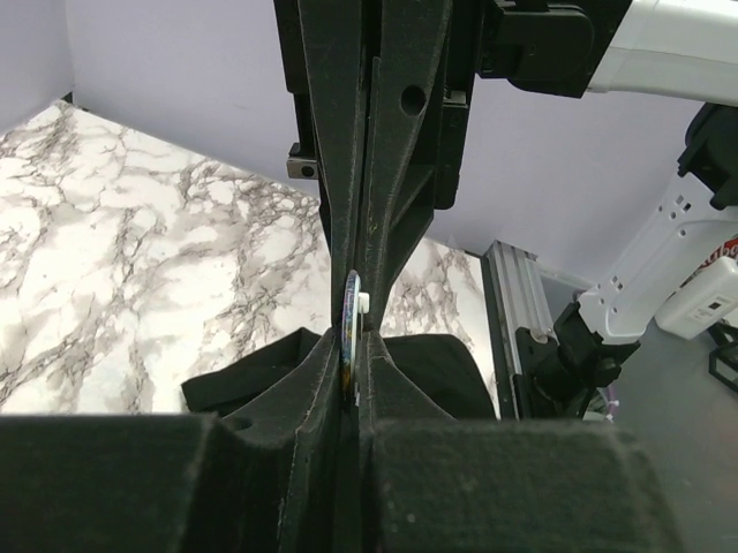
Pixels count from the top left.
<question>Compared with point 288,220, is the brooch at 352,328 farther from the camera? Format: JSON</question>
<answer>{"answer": false}</answer>
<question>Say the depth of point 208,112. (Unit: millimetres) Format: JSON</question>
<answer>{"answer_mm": 710}</answer>
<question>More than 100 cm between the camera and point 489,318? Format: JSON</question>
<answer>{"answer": false}</answer>
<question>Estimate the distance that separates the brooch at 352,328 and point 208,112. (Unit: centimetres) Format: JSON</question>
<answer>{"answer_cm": 68.9}</answer>
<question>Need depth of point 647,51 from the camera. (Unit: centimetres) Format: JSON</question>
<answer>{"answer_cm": 25.5}</answer>
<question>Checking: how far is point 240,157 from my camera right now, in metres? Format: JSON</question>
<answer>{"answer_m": 0.757}</answer>
